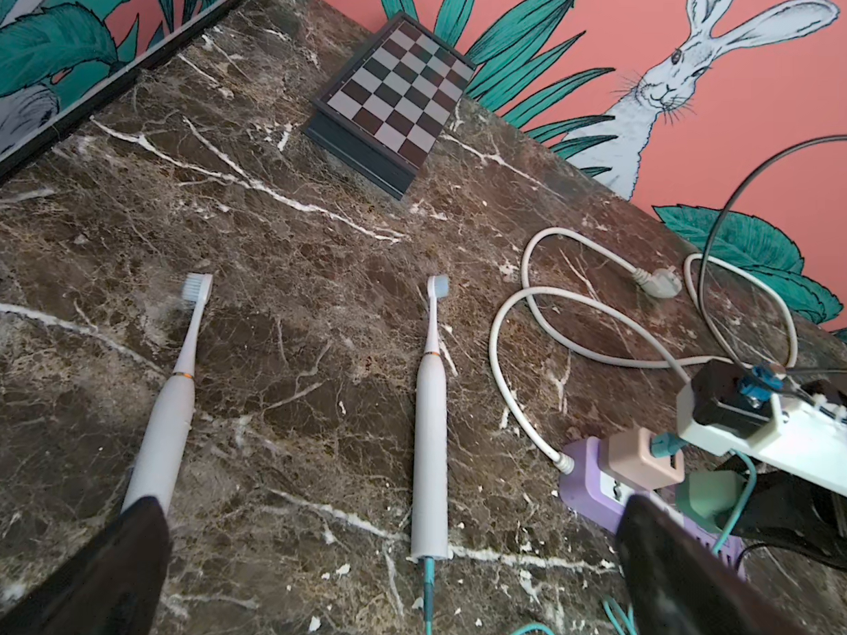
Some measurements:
**Question:** Would a gripper entering from the left border of the photo reach the white electric toothbrush near (174,405) sooner than one entering from the right border?
**Answer:** yes

**Question:** Would it be wrong to say the white electric toothbrush near (174,405) is in the left half of the picture?
**Answer:** no

**Question:** To move the purple power strip near (586,500) away from the middle of the image, do I slide it right or left?
**Answer:** right

**Question:** In a top-bottom mirrored copy of this photo, which side shows the purple power strip near (586,500), left or right?
**Answer:** right

